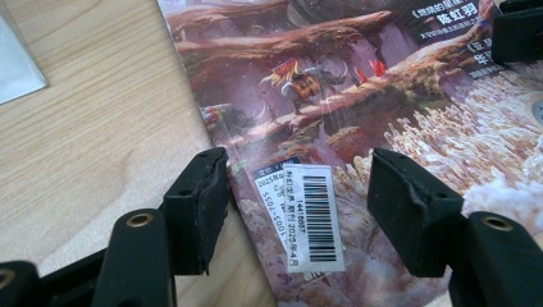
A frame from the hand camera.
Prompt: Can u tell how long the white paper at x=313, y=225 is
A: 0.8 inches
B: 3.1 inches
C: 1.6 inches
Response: C

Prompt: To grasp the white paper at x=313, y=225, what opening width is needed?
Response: 0.8 inches

